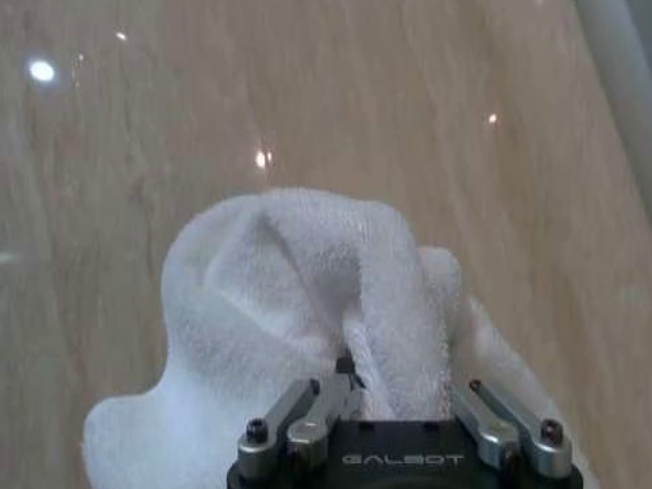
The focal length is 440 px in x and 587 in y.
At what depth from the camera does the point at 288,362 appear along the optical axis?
19.1 centimetres

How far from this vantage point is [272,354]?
0.193 metres

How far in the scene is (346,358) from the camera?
0.189 meters

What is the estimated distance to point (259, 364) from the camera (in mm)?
192

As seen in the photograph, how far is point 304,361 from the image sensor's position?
192mm

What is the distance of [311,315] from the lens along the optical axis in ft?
0.644

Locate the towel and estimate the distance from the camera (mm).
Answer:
(294, 303), 197 mm
